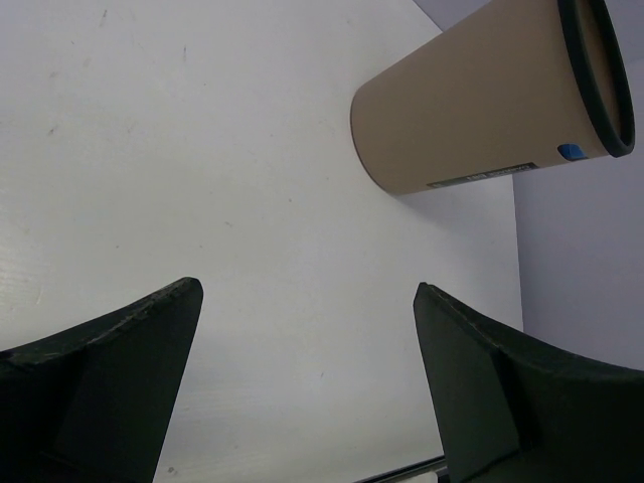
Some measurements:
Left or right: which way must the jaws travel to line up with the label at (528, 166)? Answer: Right
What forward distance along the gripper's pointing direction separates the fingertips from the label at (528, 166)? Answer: About 0.234 metres
